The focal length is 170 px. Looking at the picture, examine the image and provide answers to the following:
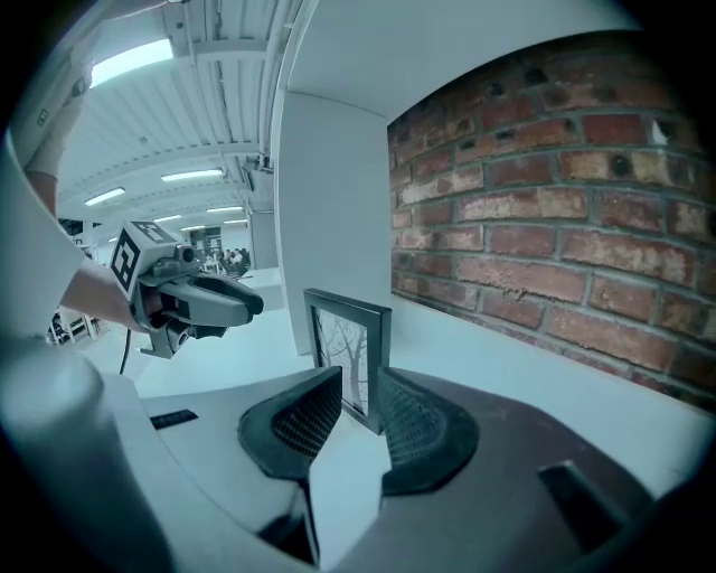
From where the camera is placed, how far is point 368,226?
1.081 ft

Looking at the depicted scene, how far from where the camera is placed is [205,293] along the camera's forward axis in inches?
5.25

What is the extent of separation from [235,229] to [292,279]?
16.562 feet

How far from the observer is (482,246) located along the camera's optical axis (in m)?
0.273

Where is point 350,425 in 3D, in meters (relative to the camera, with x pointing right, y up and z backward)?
(-0.011, -0.170, -0.168)

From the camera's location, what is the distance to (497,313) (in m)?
0.262

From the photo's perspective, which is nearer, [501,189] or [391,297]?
[501,189]

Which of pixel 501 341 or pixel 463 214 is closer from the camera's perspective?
pixel 501 341

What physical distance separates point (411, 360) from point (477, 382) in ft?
0.406

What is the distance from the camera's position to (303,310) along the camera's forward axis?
29.9 cm

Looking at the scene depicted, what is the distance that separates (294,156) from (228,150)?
3.442m

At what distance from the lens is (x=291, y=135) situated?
0.731 ft

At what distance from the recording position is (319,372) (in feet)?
0.311

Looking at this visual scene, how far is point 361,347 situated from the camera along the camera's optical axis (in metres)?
0.144

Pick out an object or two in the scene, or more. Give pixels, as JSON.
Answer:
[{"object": "brick wall", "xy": [537, 214]}]

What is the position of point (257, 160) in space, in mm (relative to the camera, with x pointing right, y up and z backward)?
(-2021, 2458, -2593)

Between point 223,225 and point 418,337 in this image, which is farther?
point 223,225

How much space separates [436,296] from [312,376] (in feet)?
1.197
